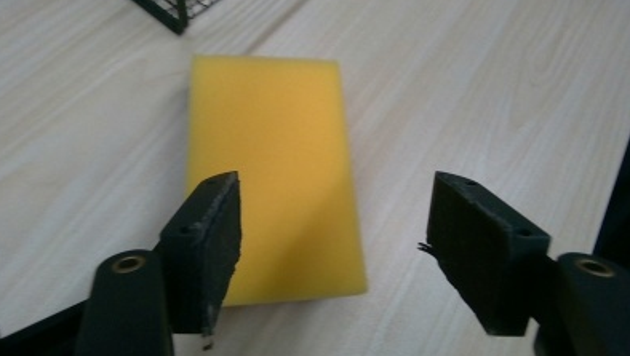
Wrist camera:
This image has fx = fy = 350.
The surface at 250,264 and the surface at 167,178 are 65 mm apart.
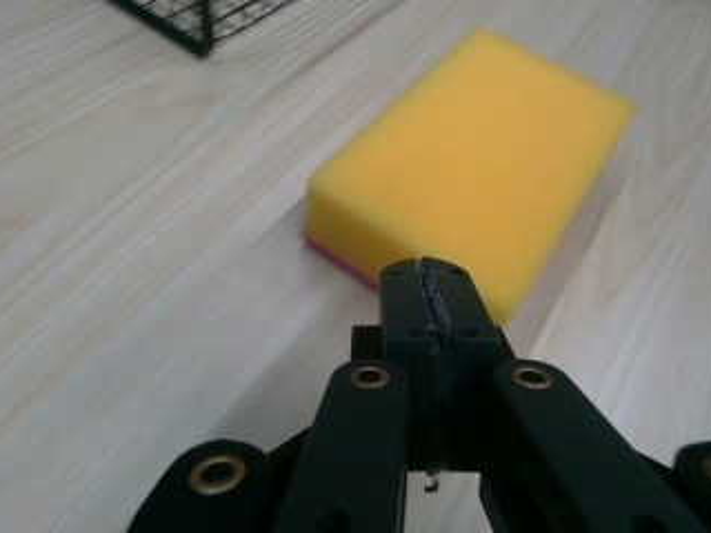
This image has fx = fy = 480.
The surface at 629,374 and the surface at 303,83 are 168 mm apart.
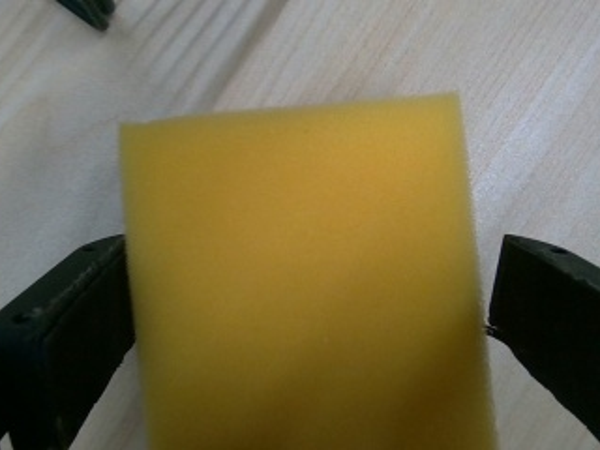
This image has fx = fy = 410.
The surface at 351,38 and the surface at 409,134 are 42 mm apart.
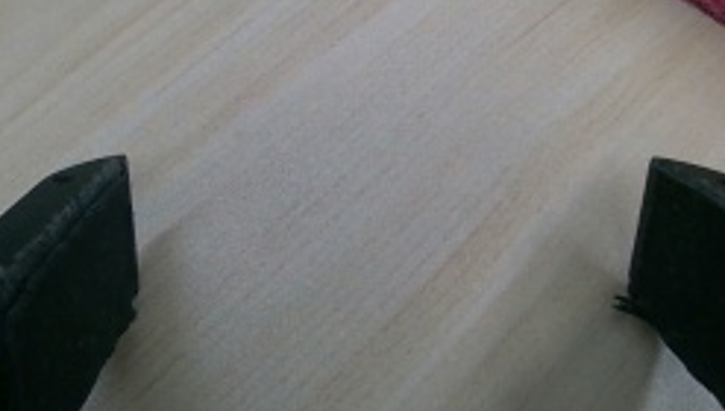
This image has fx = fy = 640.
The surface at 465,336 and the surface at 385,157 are 34 mm apart.
